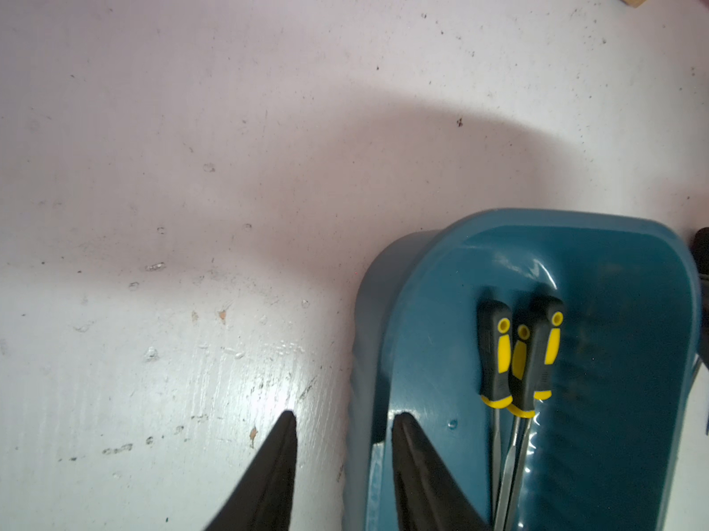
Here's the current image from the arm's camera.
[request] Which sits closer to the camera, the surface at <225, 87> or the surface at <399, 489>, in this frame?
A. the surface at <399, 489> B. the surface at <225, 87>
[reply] A. the surface at <399, 489>
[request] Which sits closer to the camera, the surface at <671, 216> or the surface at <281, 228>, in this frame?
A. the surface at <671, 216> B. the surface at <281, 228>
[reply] B. the surface at <281, 228>
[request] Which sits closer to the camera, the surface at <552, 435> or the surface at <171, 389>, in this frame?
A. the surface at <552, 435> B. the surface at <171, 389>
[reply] B. the surface at <171, 389>
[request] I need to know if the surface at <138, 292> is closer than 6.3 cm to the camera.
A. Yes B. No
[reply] B. No
